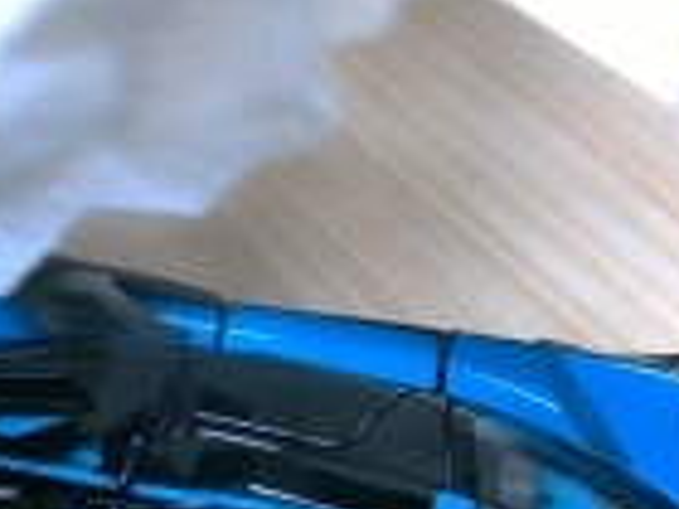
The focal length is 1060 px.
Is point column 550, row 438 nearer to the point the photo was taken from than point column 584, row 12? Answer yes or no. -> Yes.
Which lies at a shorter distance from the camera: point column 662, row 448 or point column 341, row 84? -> point column 662, row 448
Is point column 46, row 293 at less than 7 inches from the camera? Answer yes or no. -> Yes.
